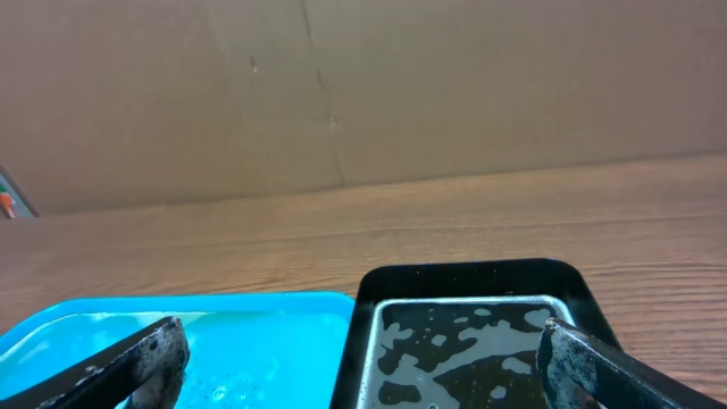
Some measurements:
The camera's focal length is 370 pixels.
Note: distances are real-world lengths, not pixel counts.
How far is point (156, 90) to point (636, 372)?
Approximately 727 millimetres
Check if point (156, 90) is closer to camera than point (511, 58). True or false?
False
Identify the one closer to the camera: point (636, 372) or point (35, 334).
Point (636, 372)
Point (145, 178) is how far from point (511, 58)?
Approximately 694 millimetres
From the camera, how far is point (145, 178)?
Approximately 731 millimetres
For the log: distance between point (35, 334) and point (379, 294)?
Approximately 403 millimetres
